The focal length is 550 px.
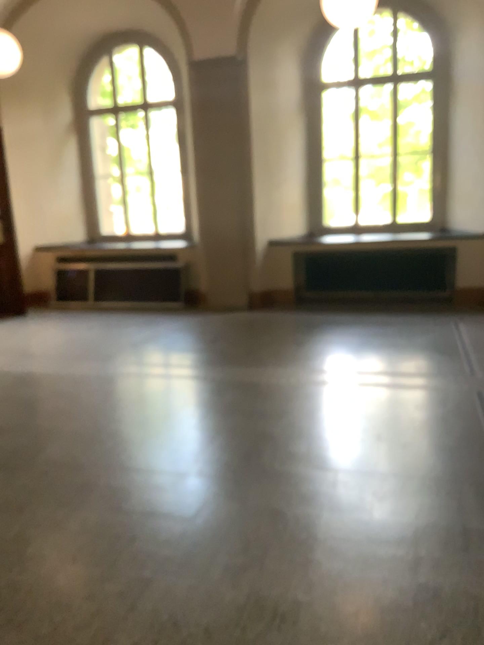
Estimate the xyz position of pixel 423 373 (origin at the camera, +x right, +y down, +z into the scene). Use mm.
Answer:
(1447, 456, 4367)

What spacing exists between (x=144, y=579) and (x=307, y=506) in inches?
32.9

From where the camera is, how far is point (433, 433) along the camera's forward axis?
130 inches

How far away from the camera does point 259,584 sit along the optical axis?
2086 millimetres

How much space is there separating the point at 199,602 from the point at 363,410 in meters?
2.01

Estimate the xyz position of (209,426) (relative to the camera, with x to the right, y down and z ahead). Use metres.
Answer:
(-0.21, 0.73, 3.62)

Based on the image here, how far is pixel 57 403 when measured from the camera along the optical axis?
4156mm

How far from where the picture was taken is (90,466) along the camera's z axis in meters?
3.12

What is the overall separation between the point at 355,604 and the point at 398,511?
0.66 metres

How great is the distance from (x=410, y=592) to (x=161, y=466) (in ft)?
5.00

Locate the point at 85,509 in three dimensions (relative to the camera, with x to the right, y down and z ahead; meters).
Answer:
(-0.75, 0.94, 2.68)

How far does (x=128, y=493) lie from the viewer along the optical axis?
2.80 metres

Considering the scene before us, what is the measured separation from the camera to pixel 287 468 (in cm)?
297

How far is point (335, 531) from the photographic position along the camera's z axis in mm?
2395

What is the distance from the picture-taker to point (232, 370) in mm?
4730

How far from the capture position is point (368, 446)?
3191 millimetres

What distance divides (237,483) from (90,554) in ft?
2.68
